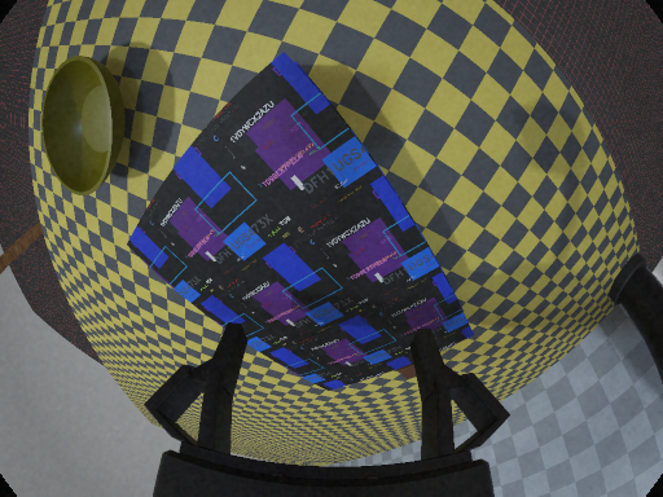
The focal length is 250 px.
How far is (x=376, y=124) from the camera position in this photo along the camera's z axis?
125 mm

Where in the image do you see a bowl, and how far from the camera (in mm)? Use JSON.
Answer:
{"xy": [89, 126], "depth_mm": 109}

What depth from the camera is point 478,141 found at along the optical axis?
12.6 cm

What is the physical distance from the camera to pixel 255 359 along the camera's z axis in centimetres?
26.4

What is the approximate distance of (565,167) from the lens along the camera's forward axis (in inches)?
4.94

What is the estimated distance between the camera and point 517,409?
34.9 cm

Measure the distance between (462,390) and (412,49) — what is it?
0.583ft

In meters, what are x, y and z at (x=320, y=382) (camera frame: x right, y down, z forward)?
(-0.011, 0.138, 0.231)

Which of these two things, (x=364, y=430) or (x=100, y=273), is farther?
(x=364, y=430)

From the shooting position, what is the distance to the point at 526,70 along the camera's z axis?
0.306ft

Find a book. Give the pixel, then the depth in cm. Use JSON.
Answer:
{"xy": [298, 237], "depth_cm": 13.4}

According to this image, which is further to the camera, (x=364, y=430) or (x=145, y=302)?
(x=364, y=430)

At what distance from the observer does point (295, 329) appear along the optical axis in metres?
0.179

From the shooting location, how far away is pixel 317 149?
10.7cm

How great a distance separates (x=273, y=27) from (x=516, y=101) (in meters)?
0.150

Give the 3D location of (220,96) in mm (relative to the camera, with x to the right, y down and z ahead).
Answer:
(-64, -87, 115)

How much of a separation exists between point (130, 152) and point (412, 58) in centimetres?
19.4

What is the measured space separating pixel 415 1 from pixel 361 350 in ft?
0.804

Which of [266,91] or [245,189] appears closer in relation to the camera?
[266,91]
